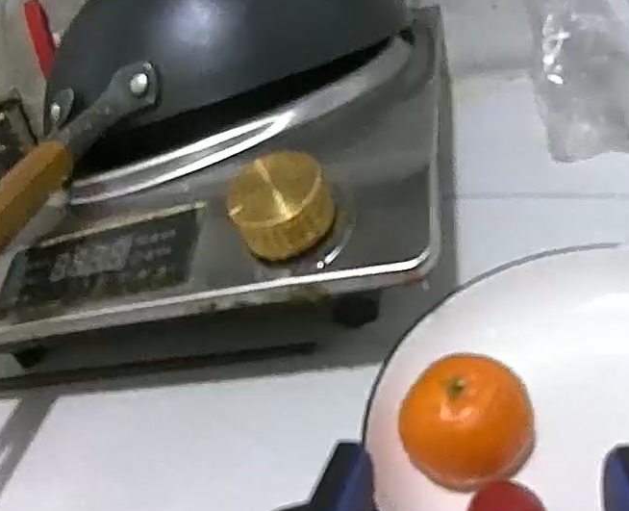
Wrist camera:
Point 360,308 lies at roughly 27.7 centimeters from the camera.
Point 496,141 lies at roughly 42.3 centimeters from the camera.
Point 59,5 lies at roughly 53.0 centimeters from the camera.
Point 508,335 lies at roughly 22.5 centimeters from the camera.
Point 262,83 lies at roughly 33.8 centimeters from the camera.
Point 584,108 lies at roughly 35.5 centimeters from the camera.
